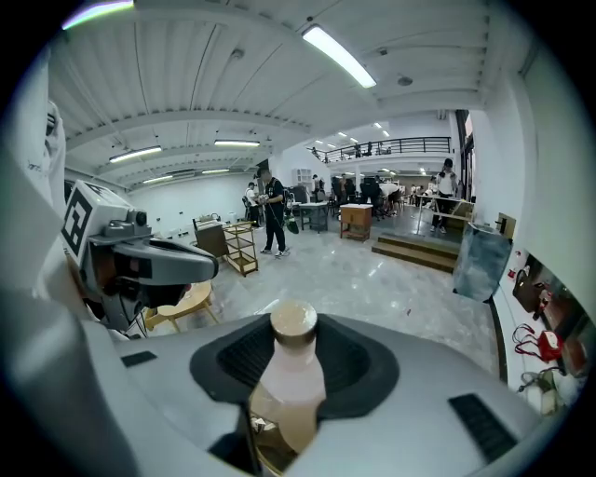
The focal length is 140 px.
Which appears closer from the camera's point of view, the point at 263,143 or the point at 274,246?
the point at 274,246

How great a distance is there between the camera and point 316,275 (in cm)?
192.0

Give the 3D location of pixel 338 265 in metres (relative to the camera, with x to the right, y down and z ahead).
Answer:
(0.624, 0.330, 2.113)

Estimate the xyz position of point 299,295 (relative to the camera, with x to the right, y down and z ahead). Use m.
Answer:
(0.015, 0.596, 1.553)

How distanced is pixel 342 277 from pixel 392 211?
3559 millimetres

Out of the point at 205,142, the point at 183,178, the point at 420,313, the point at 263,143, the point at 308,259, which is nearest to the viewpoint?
the point at 420,313

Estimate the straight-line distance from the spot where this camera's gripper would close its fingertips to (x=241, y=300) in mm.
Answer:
1692

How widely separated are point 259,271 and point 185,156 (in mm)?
4668

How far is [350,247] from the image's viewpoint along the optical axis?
2.675 metres

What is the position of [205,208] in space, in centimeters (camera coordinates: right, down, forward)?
(-370.0, -141.8, 494.1)

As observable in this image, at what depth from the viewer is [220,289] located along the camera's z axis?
1744mm

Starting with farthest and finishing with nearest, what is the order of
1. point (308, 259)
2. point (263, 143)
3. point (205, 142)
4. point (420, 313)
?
point (263, 143), point (205, 142), point (308, 259), point (420, 313)

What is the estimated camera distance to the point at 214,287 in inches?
70.43

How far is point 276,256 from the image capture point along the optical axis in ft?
8.430

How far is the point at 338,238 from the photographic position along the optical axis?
322.5 centimetres

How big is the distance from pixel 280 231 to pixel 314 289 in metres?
1.239

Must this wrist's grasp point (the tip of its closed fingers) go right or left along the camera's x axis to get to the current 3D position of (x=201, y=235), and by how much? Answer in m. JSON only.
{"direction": "left", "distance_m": 1.567}

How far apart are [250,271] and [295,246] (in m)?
1.183

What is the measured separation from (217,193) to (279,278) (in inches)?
192.73

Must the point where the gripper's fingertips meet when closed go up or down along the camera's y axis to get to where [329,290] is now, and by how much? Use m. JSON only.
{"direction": "down", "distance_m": 0.498}

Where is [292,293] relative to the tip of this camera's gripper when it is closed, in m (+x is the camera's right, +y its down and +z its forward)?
(-0.055, 0.529, 1.502)

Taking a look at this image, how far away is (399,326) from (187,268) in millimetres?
1505

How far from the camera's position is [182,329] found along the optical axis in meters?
1.082

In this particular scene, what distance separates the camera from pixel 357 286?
159.2cm

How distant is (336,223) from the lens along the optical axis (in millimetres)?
3612

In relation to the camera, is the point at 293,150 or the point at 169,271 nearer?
the point at 169,271

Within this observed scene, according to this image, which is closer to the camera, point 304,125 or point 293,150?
point 304,125
